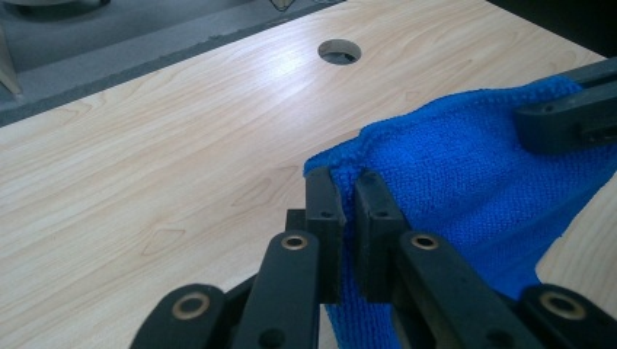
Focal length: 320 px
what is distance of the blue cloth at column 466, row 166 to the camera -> 108mm
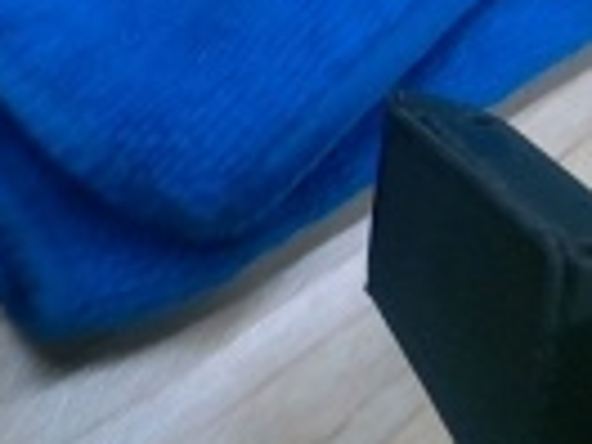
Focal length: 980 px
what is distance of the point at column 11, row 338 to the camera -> 124mm
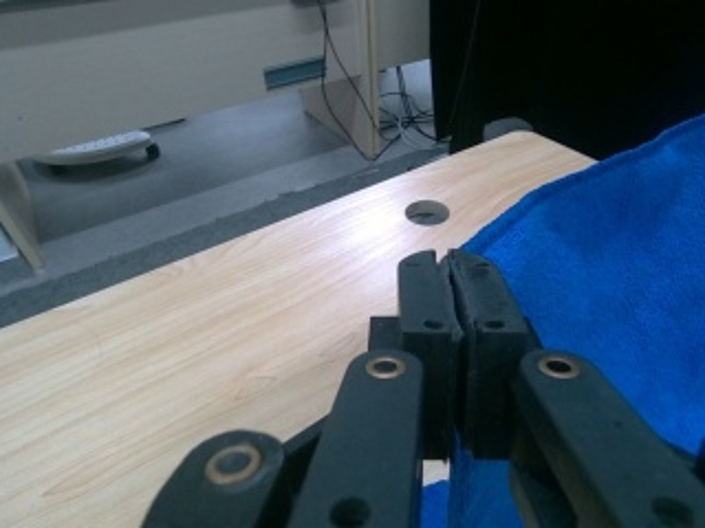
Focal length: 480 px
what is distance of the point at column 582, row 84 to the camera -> 1303mm
